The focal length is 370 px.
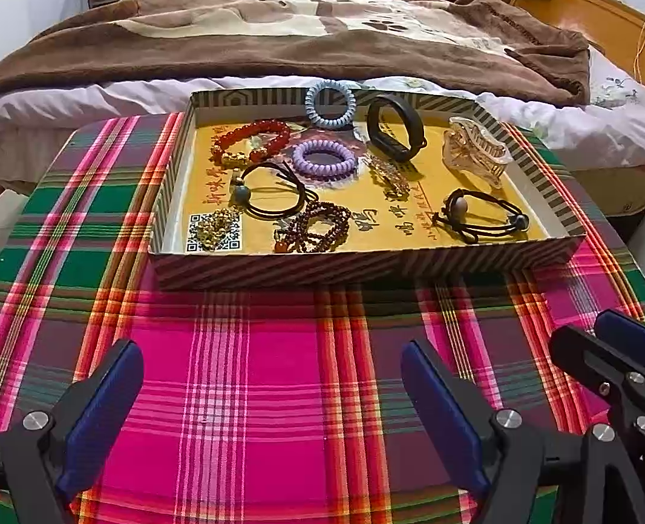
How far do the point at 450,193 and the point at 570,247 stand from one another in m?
0.116

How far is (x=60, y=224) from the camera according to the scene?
9.62 inches

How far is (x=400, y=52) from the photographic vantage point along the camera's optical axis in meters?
0.760

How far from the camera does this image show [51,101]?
453mm

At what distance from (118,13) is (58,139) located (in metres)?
0.500

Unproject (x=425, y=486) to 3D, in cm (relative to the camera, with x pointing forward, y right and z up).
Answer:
(15.9, 5.5, -11.3)

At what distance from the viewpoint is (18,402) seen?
150 millimetres

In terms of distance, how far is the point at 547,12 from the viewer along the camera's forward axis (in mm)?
1347

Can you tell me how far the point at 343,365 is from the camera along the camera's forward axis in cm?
20.1

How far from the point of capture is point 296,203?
11.02 inches

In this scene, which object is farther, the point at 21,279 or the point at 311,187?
the point at 311,187

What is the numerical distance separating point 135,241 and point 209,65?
1.485 feet

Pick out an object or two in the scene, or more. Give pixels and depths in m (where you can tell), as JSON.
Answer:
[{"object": "black band", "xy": [394, 129]}, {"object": "brown blanket", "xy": [279, 41], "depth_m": 0.700}, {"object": "red bead bracelet", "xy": [252, 138]}, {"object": "blue coil tie", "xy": [331, 104]}, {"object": "striped cardboard tray", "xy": [358, 268], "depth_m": 0.223}, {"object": "purple coil tie", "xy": [325, 159]}]

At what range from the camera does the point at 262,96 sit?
35.5 cm

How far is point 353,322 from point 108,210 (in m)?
0.207

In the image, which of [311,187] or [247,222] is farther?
[311,187]

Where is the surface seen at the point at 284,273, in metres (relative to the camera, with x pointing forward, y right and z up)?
(0.216, -0.022, -0.007)

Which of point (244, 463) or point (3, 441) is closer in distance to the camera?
point (3, 441)
